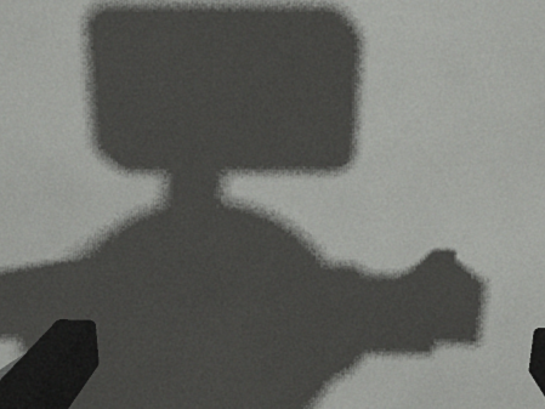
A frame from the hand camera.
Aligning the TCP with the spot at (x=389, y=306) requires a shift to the right.
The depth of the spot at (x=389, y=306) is 16 centimeters.
